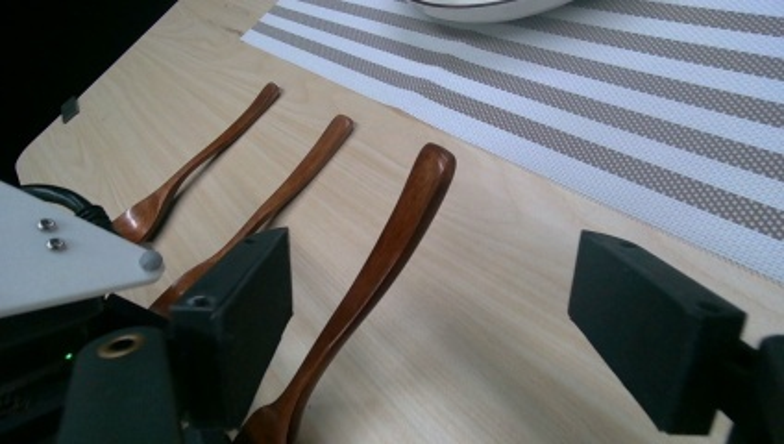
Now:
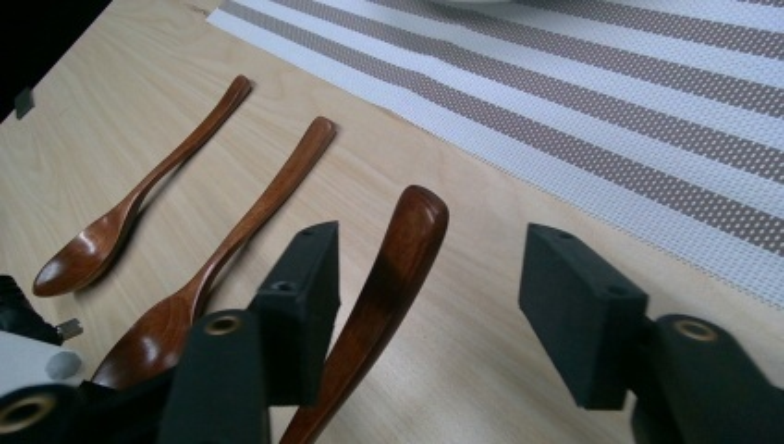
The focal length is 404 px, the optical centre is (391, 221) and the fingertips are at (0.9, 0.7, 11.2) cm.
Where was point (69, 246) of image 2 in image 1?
[115, 224]
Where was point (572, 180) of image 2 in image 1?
[564, 167]
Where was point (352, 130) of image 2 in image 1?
[367, 126]
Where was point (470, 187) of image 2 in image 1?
[466, 169]
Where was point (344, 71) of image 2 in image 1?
[361, 79]
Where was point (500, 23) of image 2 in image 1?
[498, 40]
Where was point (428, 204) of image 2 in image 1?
[440, 154]
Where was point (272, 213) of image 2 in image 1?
[296, 194]
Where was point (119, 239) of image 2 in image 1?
[157, 219]
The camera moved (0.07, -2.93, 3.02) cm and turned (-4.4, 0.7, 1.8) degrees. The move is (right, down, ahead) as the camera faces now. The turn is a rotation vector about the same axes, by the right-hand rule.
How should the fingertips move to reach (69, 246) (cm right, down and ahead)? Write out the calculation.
Same point in image 1: (115, 224)
Lens distortion: small
Without the rotation = (115, 224) rotated by (4.4, -0.7, -1.8) degrees = (107, 202)
Shift in y = 202 - 246 = -44 px
Pixels from centre = 202 - 221 = -19 px
Depth = (focal length * move down - pixels from centre * move ahead) / shift = (404 * (-2.93) - (-19) * 3.02) / (-44) = (-1183.72 - (-57.38)) / (-44) = -1126.34 / (-44) = 25.6 cm
Right of the camera ~ -20.7 cm
Down from the camera ~ 1.6 cm
From the fingertips = (right, down, depth) - fingertips = (-20.7, 1.6, 25.6) - (0.9, 0.7, 11.2) = (-21.6, 0.9, 14.4) cm
Between the fingers? no
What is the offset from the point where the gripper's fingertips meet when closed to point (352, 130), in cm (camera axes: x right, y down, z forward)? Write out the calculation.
Same point in image 1: (367, 126)
Lens distortion: small
Without the rotation = (367, 126) rotated by (4.4, -0.7, -1.8) degrees = (358, 93)
Shift in y = 93 - 130 = -37 px
Pixels from centre = 93 - 221 = -128 px
Depth = (focal length * move down - pixels from centre * move ahead) / shift = (404 * (-2.93) - (-128) * 3.02) / (-37) = (-1183.72 - (-386.56)) / (-37) = -797.16 / (-37) = 21.5 cm
Right of the camera = (x - centre x) * depth / focal length = (352 - 391) * 21.5 / 404 = -2.1 cm
Down from the camera = (y - centre y) * depth / focal length = (130 - 221) * 21.5 / 404 = -4.8 cm
From the fingertips = (right, down, depth) - fingertips = (-2.1, -4.8, 21.5) - (0.9, 0.7, 11.2) = (-3.0, -5.5, 10.3) cm
Between the fingers? no
